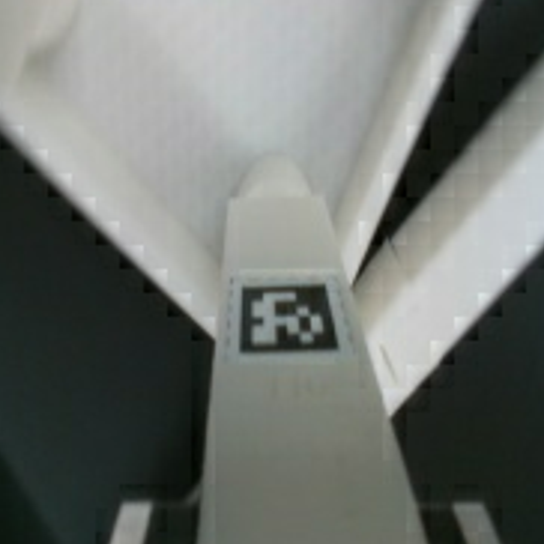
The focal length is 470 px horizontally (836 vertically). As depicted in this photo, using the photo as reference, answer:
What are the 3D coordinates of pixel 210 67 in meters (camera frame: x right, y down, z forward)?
(-0.023, -0.043, 0.179)

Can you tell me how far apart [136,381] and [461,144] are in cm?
14.6

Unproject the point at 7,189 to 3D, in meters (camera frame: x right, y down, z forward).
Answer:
(-0.106, -0.018, 0.189)

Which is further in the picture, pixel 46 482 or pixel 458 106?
pixel 46 482

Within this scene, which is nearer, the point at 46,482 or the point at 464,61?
the point at 464,61

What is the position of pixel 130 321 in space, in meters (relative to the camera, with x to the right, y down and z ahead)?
(-0.060, 0.012, 0.200)

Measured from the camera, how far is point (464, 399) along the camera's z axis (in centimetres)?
20.7

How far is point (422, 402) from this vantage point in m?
0.207

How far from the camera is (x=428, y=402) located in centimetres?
20.7

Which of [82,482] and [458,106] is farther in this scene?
[82,482]

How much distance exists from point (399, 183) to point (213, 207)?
74 millimetres

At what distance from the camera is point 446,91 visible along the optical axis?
0.602ft

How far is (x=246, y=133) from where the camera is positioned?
0.602 feet

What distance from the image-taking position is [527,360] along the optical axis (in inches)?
8.03

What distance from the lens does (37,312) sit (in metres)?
0.199

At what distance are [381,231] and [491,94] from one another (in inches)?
1.97

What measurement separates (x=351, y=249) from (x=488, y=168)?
5.1 cm

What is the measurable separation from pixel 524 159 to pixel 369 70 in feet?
0.183

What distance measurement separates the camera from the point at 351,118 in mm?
182

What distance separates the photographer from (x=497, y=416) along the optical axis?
8.22 inches

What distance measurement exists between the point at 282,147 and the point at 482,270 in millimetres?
77
